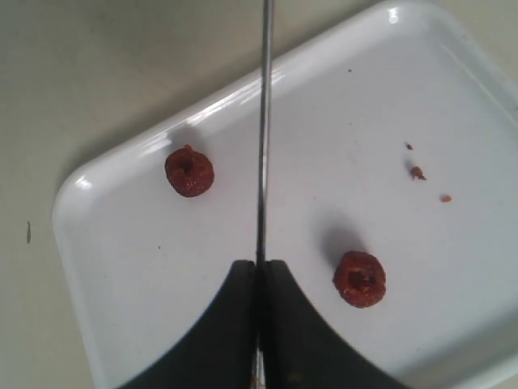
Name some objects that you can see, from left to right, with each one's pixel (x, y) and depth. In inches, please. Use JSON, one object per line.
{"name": "white tray", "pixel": [394, 137], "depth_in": 8.4}
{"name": "small red crumb", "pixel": [416, 172], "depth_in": 8.0}

